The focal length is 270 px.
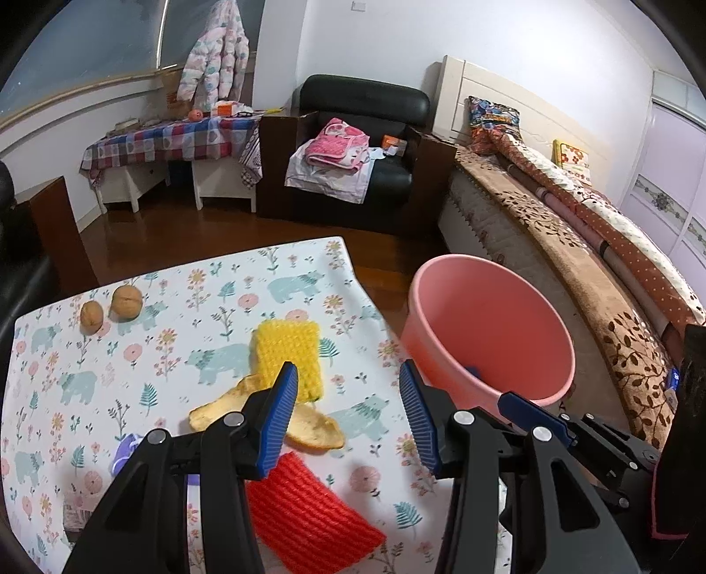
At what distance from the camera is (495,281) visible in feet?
1.16

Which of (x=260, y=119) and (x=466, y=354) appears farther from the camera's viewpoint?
(x=260, y=119)

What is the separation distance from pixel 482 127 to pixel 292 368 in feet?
5.79

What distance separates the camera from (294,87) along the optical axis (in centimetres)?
134.3

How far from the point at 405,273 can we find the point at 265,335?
0.99 metres

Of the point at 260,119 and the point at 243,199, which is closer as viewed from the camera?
the point at 260,119

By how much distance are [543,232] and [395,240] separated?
81.5 centimetres

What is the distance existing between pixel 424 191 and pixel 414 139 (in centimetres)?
28.1

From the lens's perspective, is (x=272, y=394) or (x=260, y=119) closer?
(x=272, y=394)

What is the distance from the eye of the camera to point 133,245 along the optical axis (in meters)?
1.08

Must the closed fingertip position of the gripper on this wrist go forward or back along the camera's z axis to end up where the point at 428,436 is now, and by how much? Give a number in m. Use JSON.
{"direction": "back", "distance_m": 0.055}

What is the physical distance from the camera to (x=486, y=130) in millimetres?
1208

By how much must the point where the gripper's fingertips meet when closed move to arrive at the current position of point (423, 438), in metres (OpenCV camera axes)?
(0.024, 0.011, -0.052)

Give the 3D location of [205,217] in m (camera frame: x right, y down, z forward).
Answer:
(-0.804, -0.455, 1.305)

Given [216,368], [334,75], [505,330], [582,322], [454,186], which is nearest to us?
[216,368]

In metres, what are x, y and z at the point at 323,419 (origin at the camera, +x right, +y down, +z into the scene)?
(-0.021, 0.091, 0.194)

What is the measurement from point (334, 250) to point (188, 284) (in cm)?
18.7

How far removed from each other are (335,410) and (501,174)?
1.21 m

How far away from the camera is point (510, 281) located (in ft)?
1.12

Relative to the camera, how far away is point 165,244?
43.65 inches

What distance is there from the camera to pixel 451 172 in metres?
1.12

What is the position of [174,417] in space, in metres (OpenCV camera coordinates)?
(-0.145, 0.097, 0.174)

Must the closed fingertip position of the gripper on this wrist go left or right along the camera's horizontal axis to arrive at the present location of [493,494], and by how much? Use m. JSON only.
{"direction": "right", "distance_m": 0.034}

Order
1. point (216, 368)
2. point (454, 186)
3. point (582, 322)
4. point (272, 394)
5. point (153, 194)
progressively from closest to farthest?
point (272, 394) < point (216, 368) < point (582, 322) < point (454, 186) < point (153, 194)

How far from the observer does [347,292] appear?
0.995 feet

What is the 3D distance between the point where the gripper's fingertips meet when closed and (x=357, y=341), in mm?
133

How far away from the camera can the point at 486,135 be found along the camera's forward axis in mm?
1210
